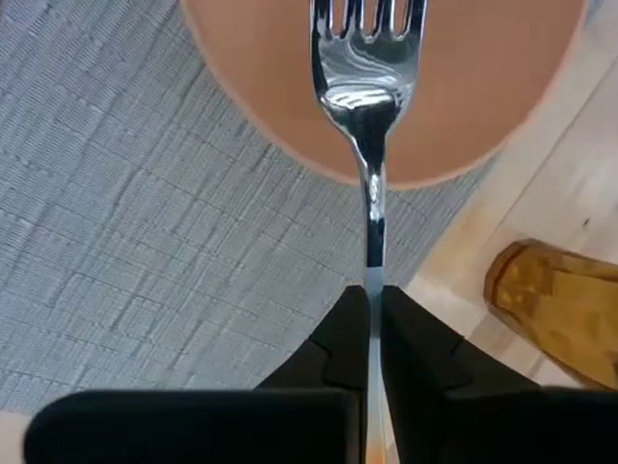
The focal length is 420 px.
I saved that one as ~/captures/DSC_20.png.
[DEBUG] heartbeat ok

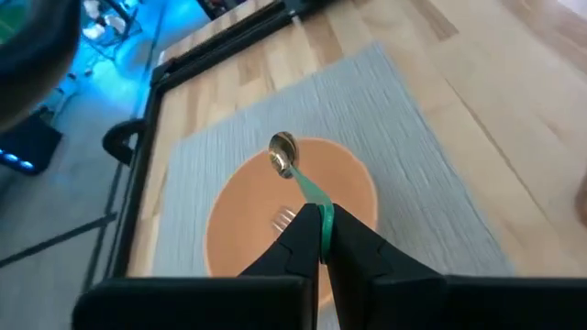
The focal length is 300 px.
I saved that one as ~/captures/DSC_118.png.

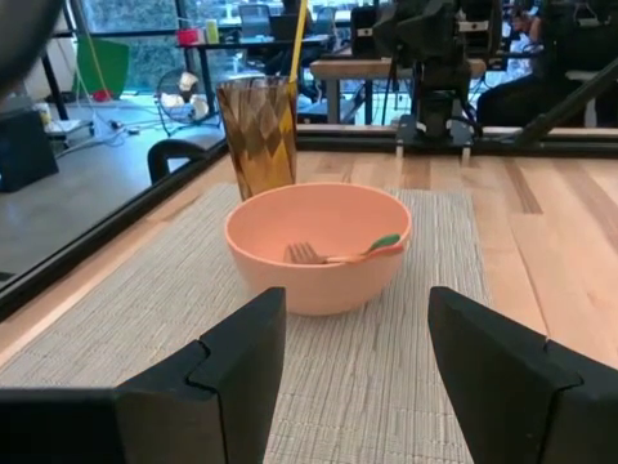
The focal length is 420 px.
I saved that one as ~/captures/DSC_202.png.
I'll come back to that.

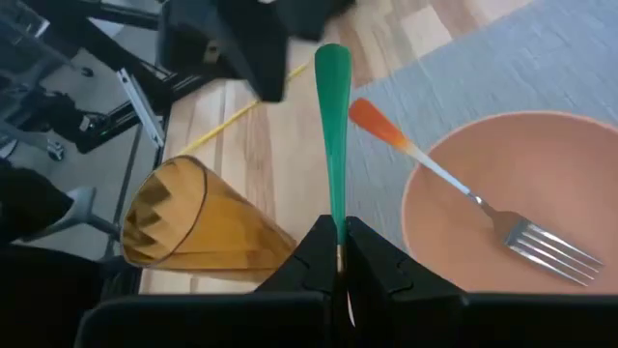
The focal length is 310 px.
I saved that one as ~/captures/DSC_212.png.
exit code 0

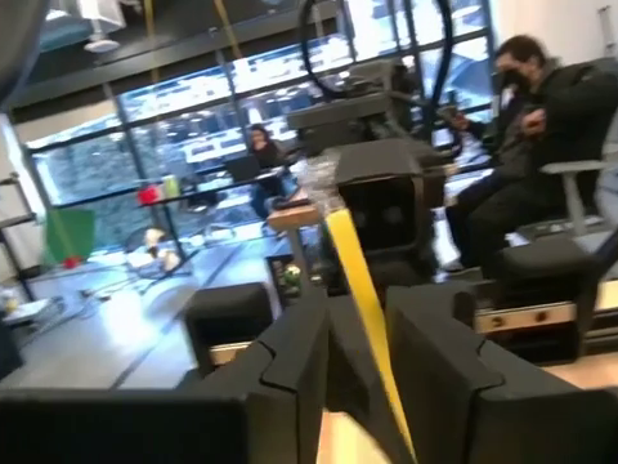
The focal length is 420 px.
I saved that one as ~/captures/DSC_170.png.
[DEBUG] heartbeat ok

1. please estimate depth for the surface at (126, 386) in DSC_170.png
Approx. 2460 mm
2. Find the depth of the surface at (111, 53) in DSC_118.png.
Approx. 3688 mm
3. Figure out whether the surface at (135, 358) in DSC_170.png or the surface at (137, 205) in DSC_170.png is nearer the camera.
The surface at (135, 358) in DSC_170.png
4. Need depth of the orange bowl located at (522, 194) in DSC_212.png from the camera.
Approx. 250 mm
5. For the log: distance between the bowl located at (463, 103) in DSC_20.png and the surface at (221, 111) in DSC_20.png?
Approx. 104 mm
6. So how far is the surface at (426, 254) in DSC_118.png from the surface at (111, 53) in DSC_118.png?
Approx. 4470 mm
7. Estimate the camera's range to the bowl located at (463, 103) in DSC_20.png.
Approx. 165 mm
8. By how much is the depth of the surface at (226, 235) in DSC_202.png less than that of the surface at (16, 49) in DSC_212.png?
2217 mm
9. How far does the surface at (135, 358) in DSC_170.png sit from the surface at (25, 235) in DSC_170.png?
Approx. 2617 mm
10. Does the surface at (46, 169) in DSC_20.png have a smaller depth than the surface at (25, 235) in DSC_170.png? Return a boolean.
True
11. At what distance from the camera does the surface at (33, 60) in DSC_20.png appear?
Approx. 161 mm
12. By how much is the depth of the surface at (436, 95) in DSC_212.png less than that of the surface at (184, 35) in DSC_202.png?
3822 mm
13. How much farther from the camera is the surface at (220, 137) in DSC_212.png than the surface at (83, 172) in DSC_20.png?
308 mm
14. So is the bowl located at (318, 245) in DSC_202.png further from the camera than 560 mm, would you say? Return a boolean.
False
